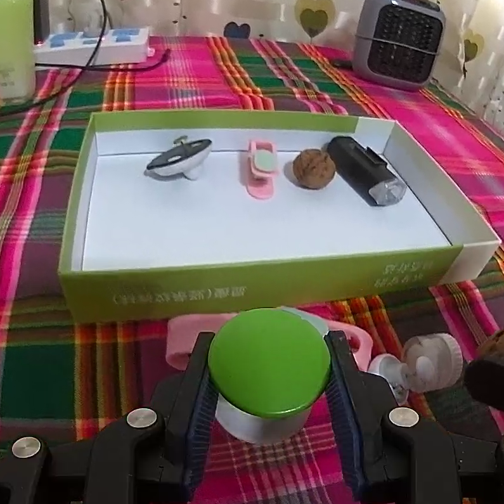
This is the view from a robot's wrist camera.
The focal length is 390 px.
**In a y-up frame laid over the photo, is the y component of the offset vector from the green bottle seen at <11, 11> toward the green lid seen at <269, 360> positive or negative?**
Negative

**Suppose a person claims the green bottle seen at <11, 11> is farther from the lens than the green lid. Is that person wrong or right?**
Right

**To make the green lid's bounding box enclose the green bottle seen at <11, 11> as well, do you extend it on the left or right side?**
Left

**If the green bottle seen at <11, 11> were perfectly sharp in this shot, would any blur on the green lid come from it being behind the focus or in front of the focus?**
In front of the focus

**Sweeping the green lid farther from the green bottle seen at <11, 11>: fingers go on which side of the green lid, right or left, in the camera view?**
Left

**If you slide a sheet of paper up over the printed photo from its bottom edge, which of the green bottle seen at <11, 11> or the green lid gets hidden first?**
The green lid

